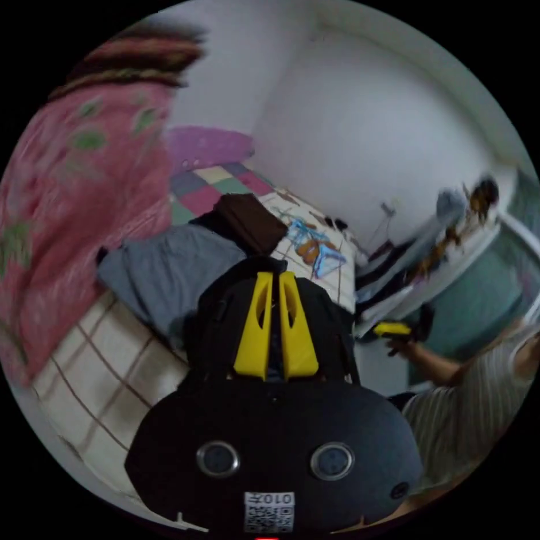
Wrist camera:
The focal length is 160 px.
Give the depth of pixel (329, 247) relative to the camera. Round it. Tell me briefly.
About 1.4 m from the camera.
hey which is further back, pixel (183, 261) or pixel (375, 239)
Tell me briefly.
pixel (375, 239)
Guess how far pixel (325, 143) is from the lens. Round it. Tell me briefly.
Around 1.5 m.
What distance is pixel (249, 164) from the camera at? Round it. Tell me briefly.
Depth: 2.0 m.
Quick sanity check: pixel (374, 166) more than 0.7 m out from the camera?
yes
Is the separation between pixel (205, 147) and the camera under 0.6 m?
no
